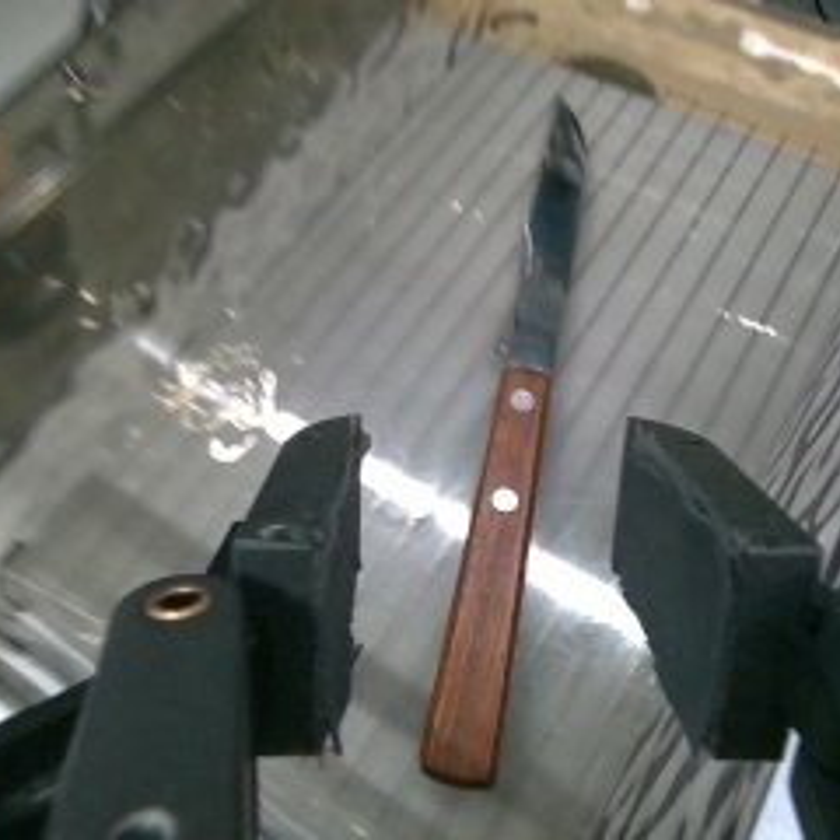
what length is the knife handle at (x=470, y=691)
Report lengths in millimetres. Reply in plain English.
The real-world length of the knife handle at (x=470, y=691) comes to approximately 99 mm.
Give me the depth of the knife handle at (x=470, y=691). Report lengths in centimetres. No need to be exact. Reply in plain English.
The knife handle at (x=470, y=691) has a depth from the camera of 16 cm.
